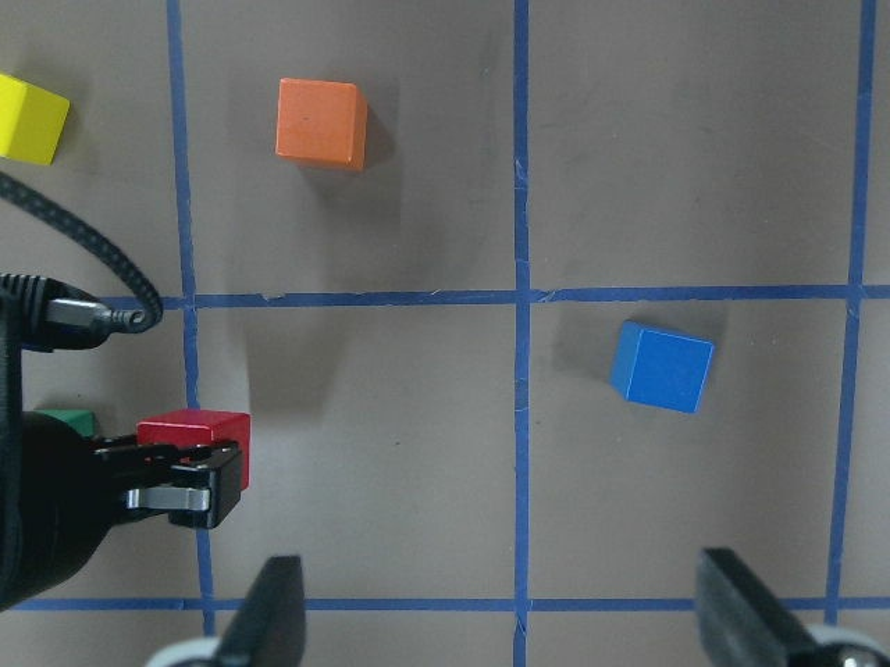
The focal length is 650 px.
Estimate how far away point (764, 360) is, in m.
0.47
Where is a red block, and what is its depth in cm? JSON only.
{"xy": [184, 427], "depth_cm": 36.2}
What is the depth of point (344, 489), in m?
0.49
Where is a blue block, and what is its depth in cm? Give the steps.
Position in the image: (659, 368)
Endpoints: (615, 357), (705, 378)
Apparent span = √((705 − 615)² + (378 − 357)²) = 92 px
Physical span ≈ 6.3 cm
Depth = focal length × physical span ÷ apparent span = 650 × 6.3 ÷ 92 = 44.5 cm
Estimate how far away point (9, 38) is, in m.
0.46
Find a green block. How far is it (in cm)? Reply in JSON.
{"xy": [81, 417], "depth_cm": 47.8}
